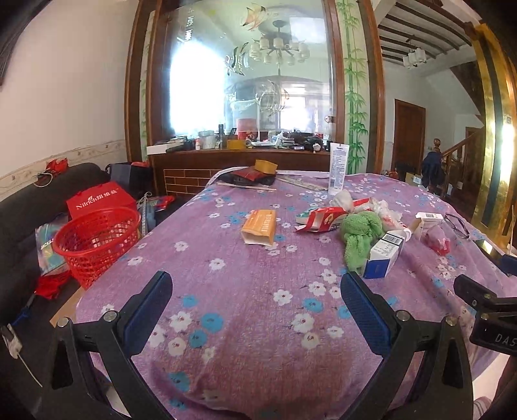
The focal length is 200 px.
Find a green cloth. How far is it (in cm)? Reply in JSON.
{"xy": [360, 237], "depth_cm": 28.1}
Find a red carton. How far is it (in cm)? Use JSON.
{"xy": [323, 219], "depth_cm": 32.9}
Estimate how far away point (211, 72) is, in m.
1.086
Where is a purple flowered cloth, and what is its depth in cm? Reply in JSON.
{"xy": [246, 291], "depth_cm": 22.4}
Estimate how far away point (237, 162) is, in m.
1.060
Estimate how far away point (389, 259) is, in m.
0.218
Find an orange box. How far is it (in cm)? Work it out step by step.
Position in the image: (259, 227)
Edges: (243, 225), (275, 228)
Size in pixels = sqrt((275 - 243)**2 + (228 - 225)**2) = 32 px
Actual size ~ 5.5 cm
Distance = focal length * actual size / size in pixels = 200 * 5.5 / 32 = 34.4 cm
